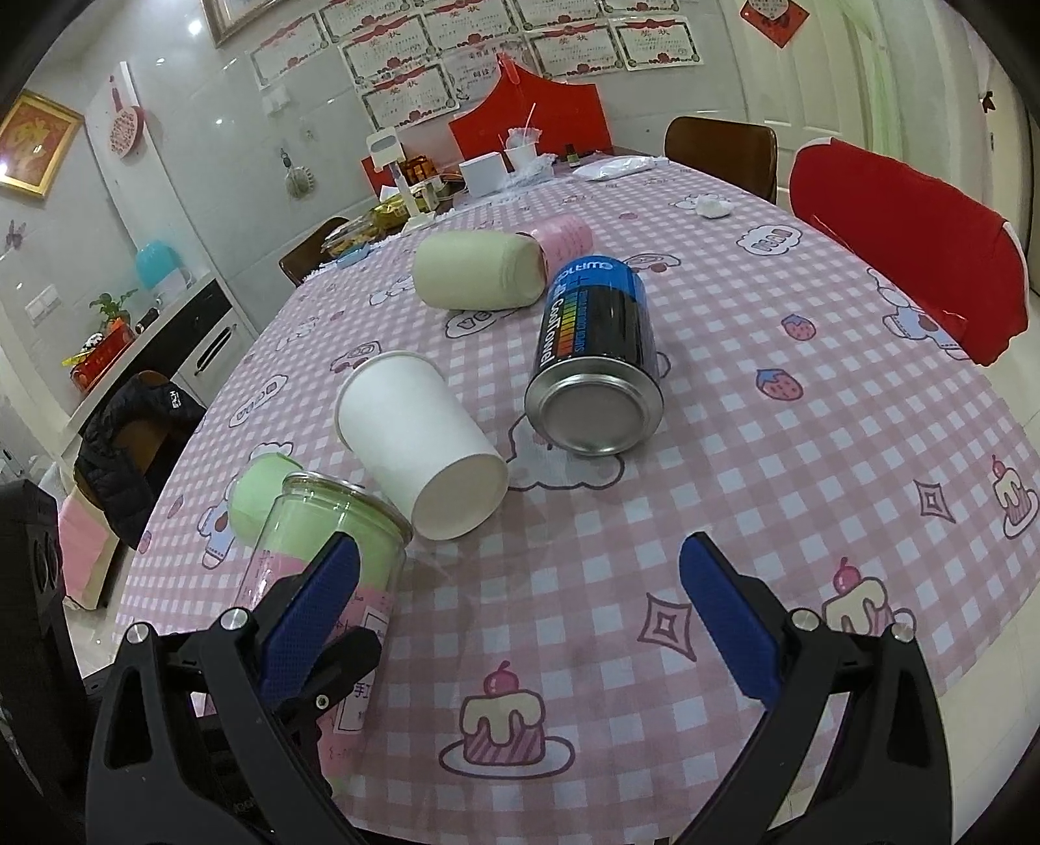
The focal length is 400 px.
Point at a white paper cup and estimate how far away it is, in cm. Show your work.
Pixel: (406, 426)
Edges: (374, 478), (466, 411)
Size in pixels = √((466 − 374)² + (478 − 411)²) = 114 px
True size ≈ 5.5 cm
Distance = focal length × true size / size in pixels = 400 × 5.5 / 114 = 19.3 cm
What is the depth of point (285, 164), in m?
0.98
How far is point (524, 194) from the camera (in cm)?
69.0
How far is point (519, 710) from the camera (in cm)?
13.0
